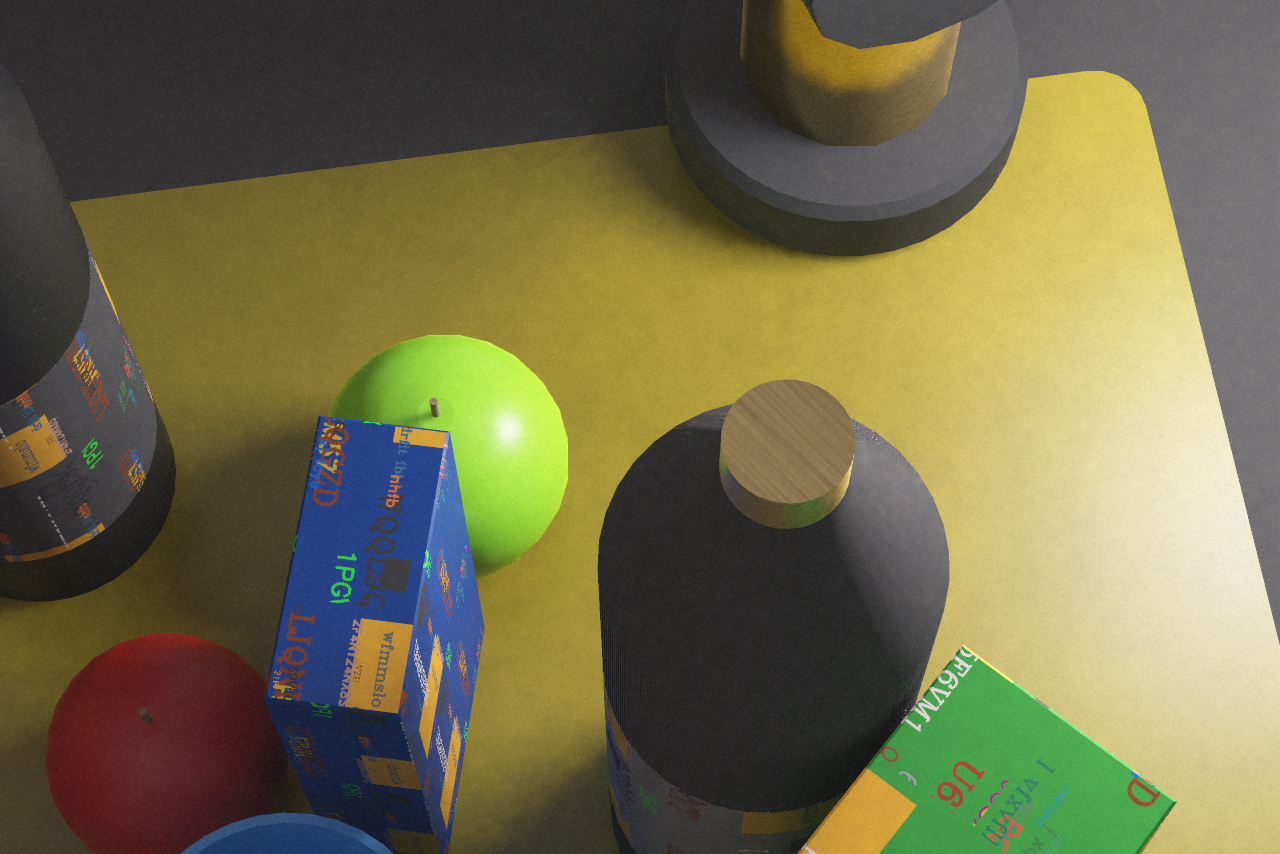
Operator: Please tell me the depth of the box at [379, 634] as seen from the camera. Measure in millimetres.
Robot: 730 mm
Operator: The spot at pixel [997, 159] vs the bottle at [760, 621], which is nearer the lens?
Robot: the bottle at [760, 621]
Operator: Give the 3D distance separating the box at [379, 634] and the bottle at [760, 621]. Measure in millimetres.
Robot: 138 mm
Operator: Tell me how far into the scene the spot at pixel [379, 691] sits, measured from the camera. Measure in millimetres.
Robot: 724 mm
